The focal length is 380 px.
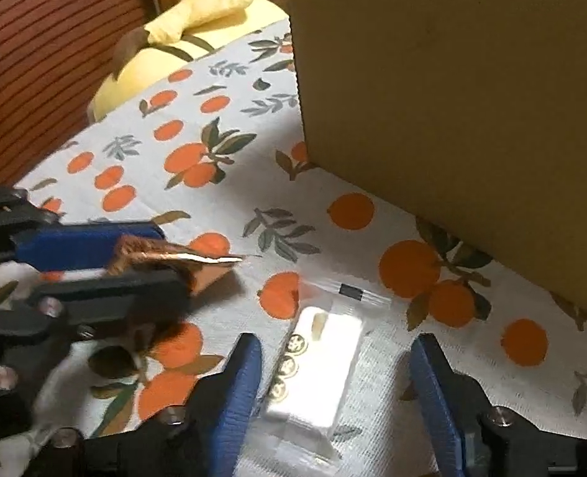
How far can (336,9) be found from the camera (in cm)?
11.3

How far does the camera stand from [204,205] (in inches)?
7.24

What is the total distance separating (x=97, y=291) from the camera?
10.5 centimetres

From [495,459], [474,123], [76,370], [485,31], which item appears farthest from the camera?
[76,370]

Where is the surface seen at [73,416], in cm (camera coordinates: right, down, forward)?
(-9.0, 6.9, 12.2)

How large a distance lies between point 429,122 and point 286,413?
10.5cm

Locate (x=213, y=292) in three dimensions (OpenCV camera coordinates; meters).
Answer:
(-0.032, 0.022, 0.151)

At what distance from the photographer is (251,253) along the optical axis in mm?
161

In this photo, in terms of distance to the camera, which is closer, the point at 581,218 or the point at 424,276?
the point at 581,218

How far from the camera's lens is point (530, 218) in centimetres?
11.4

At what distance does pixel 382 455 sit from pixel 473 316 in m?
0.061

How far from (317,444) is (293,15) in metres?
0.152

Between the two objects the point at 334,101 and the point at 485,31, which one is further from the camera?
the point at 334,101

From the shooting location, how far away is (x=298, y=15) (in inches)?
5.02

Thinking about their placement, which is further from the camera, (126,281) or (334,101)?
(334,101)

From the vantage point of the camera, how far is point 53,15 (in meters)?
0.497

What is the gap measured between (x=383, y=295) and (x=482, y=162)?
0.061 metres

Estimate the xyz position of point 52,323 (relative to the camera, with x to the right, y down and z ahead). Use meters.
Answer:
(-0.066, 0.022, 0.087)

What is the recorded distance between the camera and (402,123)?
0.130m

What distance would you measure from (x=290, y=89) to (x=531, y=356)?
21.6 centimetres

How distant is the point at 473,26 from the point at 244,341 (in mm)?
114

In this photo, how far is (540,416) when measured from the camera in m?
0.099

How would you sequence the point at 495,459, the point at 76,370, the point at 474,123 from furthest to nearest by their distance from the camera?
the point at 76,370
the point at 474,123
the point at 495,459
